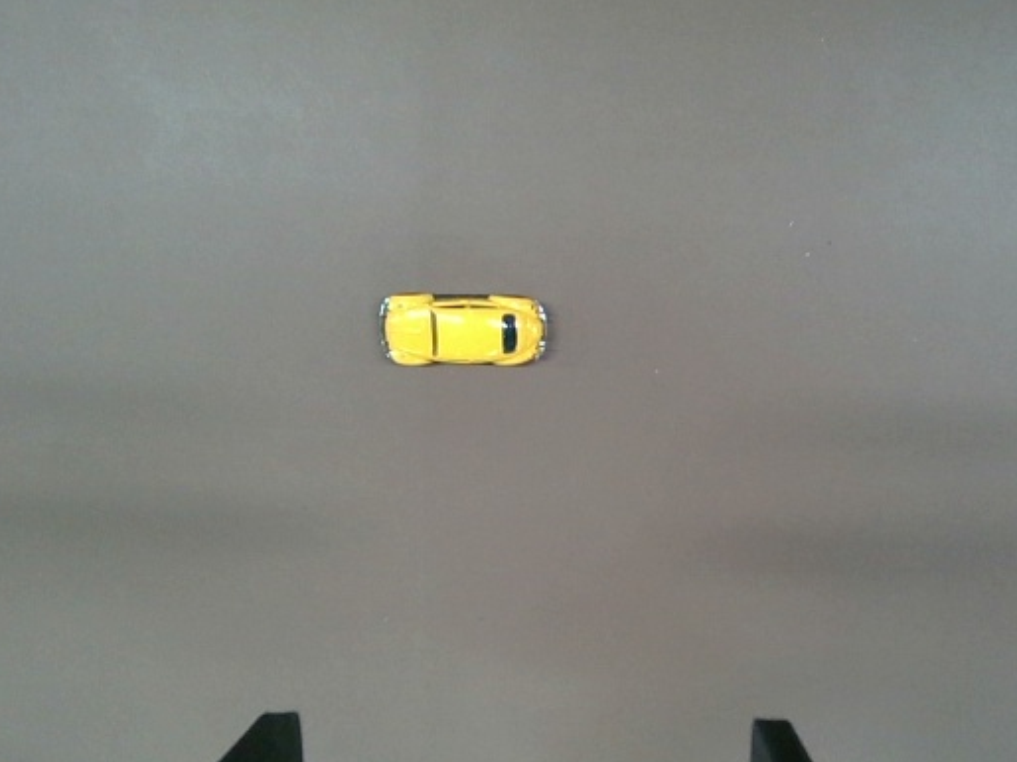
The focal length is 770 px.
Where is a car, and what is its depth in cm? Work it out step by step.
Pixel: (427, 326)
Edge pixels: (380, 328), (546, 328)
Size in pixels = 546 − 380 = 166 px
Actual size ≈ 11.1 cm
Distance from the camera = focal length × actual size ÷ size in pixels = 770 × 11.1 ÷ 166 = 51.5 cm
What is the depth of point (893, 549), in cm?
57.5
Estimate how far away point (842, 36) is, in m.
0.474
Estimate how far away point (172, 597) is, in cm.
59.5
